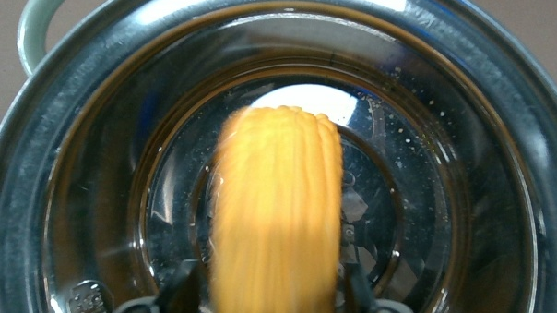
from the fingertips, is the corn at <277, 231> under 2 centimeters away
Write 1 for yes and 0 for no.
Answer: 0
